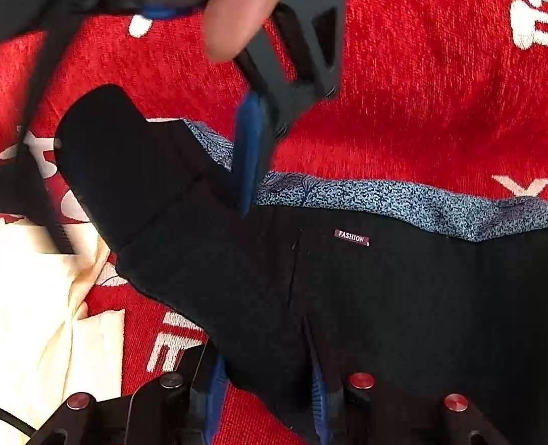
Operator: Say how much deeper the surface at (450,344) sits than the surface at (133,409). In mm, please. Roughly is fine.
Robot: 93mm
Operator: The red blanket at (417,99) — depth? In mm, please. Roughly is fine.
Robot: 220mm
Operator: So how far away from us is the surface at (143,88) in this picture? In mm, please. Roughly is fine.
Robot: 279mm
